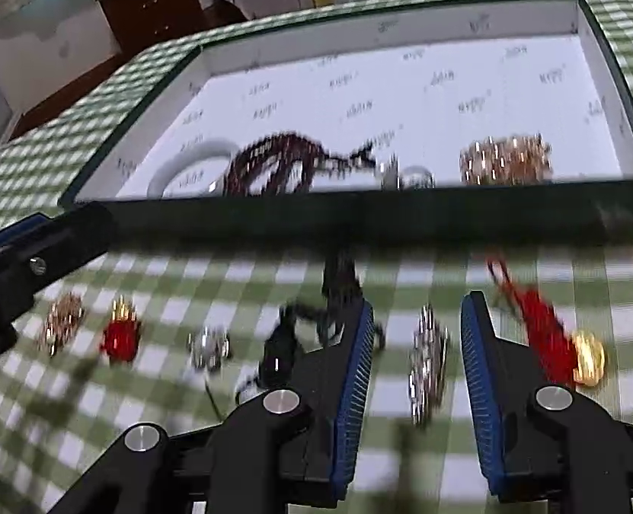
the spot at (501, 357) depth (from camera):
8.8 centimetres
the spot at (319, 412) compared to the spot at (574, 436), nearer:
the spot at (574, 436)
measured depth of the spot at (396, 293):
18.9 centimetres
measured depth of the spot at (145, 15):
187.8 centimetres
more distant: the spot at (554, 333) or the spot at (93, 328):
the spot at (93, 328)
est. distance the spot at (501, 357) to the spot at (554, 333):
6.8 centimetres
